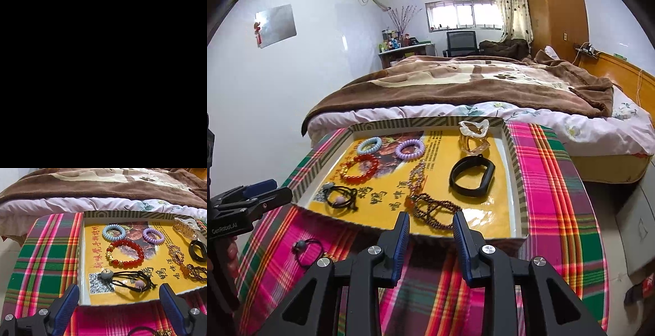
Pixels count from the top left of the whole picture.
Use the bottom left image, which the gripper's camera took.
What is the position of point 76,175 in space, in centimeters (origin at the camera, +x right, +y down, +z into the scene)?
(-19.5, -49.7, 73.8)

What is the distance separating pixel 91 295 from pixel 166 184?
109.4 centimetres

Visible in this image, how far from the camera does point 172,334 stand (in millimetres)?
144

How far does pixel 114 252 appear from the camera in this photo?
0.829 feet

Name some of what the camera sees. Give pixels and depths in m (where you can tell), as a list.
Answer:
- purple coil tie (153, 235)
- crystal bracelet (175, 252)
- brown blanket (111, 186): 0.670 m
- red bead bracelet (125, 254)
- gold charm (163, 335): 0.141 m
- yellow-lined tray (87, 212): 0.306 m

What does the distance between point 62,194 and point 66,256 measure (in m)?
0.42

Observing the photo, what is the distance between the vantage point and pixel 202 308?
0.17m

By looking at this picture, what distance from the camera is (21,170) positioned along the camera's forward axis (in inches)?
52.12

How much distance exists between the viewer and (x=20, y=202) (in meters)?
0.47

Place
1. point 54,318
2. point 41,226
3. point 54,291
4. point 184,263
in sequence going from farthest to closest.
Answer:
point 41,226, point 184,263, point 54,291, point 54,318

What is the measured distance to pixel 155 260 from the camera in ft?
0.79

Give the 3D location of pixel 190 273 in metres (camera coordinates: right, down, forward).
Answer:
(0.167, 0.043, 0.212)

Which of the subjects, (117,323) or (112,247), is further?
(112,247)

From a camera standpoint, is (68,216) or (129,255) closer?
(129,255)

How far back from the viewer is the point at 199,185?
981 mm

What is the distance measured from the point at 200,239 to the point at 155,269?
8.19 inches

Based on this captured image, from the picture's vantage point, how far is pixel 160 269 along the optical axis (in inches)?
8.86
